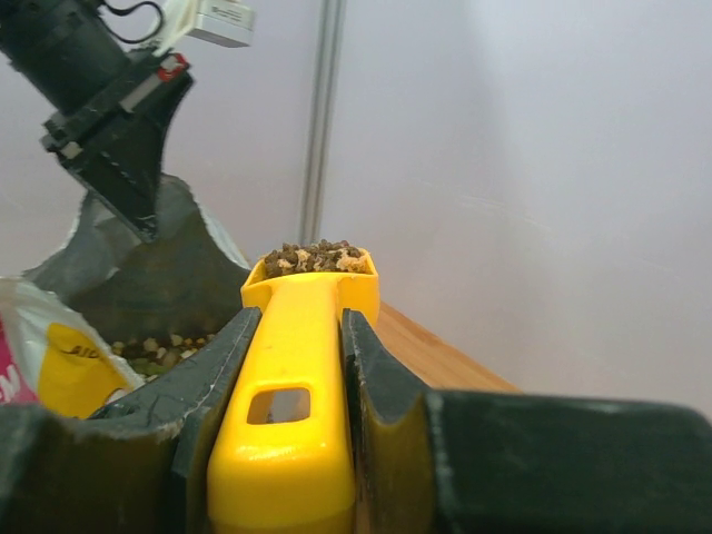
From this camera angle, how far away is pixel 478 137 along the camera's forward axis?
674mm

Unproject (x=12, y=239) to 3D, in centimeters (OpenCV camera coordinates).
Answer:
(-47.8, -3.8, 62.1)

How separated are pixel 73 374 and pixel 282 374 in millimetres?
254

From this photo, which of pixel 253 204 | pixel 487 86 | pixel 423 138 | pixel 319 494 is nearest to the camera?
pixel 319 494

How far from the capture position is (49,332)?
268 millimetres

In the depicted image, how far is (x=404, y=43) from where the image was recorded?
73.3 cm

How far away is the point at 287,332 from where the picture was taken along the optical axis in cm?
11.5

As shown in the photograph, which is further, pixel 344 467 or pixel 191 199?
pixel 191 199

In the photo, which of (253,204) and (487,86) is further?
(253,204)

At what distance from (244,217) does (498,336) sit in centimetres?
48.2

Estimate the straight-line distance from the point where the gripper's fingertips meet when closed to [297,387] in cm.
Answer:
6.1

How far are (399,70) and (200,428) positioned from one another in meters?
0.762

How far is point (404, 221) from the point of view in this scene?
0.801 meters

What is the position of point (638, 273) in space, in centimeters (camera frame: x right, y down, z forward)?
(31.6, 0.7, 56.4)

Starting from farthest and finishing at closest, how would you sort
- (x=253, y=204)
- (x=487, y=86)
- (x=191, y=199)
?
1. (x=253, y=204)
2. (x=487, y=86)
3. (x=191, y=199)

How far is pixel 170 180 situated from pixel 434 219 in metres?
0.493

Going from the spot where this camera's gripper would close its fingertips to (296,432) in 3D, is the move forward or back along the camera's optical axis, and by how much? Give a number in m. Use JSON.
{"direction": "back", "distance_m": 0.075}

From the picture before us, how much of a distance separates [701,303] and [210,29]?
1.771ft

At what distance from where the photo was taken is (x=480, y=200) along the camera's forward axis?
0.691m

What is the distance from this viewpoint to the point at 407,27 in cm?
72.3

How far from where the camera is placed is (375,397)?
8.0cm

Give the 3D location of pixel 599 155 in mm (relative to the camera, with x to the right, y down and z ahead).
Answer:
(277, -128, 569)

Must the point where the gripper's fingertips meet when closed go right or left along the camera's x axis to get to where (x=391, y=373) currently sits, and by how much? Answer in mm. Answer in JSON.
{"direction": "right", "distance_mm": 26}

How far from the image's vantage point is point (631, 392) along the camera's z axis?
0.592 metres

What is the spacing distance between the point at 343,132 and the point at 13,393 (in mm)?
683

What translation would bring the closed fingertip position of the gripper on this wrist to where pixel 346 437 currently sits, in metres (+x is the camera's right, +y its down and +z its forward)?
(0.018, 0.008, -0.077)

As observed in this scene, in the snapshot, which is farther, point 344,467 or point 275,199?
point 275,199
